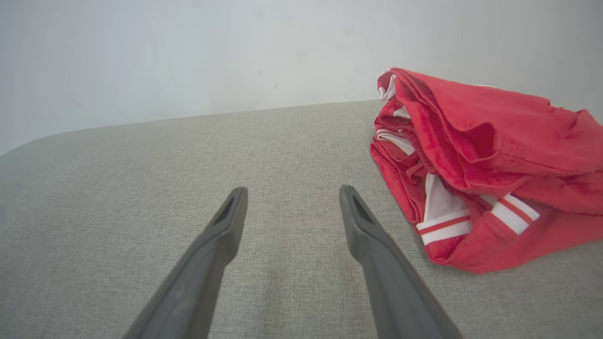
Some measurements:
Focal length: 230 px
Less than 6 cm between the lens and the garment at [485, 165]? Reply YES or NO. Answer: NO
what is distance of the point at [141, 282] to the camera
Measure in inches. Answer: 6.6 in
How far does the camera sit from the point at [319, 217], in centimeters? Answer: 19.2 cm
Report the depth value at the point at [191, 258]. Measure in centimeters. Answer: 6.8 cm
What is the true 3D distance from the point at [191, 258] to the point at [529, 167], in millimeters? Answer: 168 mm
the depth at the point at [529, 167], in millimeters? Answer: 120 mm
